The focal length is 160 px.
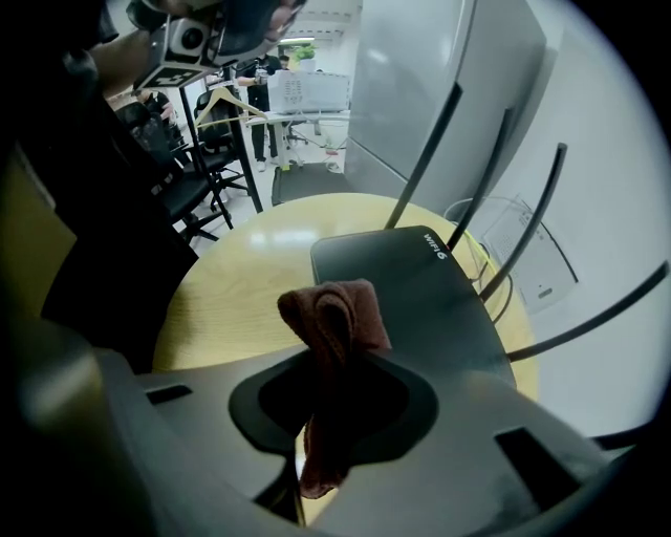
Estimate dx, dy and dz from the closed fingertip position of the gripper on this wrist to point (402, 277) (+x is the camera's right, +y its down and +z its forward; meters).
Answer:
(0.073, -0.041, 0.051)

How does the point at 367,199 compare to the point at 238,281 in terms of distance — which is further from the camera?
the point at 367,199

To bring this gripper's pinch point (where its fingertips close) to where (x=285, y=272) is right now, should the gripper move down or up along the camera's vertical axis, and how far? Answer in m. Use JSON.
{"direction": "up", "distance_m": 0.044}

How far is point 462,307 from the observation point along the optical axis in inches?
5.63

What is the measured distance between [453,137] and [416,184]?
42.1 cm

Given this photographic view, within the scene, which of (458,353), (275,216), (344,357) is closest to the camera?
(344,357)

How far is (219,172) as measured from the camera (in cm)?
126.0

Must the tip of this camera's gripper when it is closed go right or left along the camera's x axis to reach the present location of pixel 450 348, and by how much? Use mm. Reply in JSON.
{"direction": "right", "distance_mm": 113}

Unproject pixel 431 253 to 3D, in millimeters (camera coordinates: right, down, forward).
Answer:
(115, -15, 178)

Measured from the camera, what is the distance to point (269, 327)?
160mm

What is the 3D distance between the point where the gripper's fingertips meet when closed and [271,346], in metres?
0.08

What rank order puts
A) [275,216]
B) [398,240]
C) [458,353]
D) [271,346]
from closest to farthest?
[458,353] → [271,346] → [398,240] → [275,216]

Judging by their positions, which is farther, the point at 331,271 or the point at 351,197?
the point at 351,197

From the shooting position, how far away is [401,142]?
1.337 feet

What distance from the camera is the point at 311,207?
0.924 ft

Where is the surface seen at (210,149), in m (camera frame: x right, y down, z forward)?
(-1.345, -1.215, 1.145)

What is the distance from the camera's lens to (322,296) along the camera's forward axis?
0.09 meters

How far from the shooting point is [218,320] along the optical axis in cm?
15.6

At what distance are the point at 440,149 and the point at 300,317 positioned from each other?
57.2 centimetres

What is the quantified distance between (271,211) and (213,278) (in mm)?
152

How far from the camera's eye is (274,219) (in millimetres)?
255

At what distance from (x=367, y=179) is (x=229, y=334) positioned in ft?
2.37

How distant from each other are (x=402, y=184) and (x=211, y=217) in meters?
1.41

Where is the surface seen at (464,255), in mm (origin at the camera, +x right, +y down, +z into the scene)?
(236, -19, 248)

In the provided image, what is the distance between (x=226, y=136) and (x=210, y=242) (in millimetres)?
1073

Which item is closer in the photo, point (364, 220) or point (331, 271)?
point (331, 271)

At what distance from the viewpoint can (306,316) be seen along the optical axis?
9.0 centimetres
